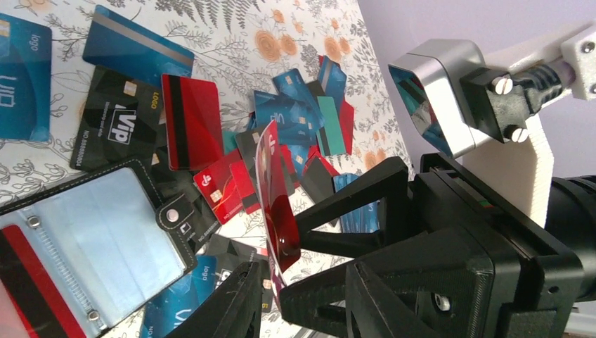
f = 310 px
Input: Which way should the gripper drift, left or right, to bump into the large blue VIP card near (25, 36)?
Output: left
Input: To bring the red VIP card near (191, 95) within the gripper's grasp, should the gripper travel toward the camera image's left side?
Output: yes
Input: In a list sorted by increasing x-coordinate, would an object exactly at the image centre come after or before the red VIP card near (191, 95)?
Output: after
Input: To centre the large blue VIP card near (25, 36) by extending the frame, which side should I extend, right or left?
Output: left
